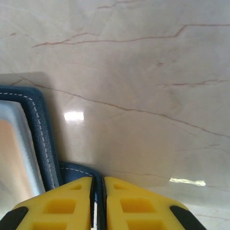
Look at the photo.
Input: In the wrist image, what vertical offset does the card holder @ (41,130) have from the end effector's pointing axis? (Unit: mm) Format: JSON Positive means up.
Output: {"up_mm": 32}
Input: How far do the fingertips need to slide left or right to match up with the card holder @ (41,130)? (Unit: mm) Format: JSON Count right as positive.
Output: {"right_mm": -24}
Input: What's the z-distance of the card holder @ (41,130) from the camera? (Unit: mm) Format: JSON
Output: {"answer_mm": 79}
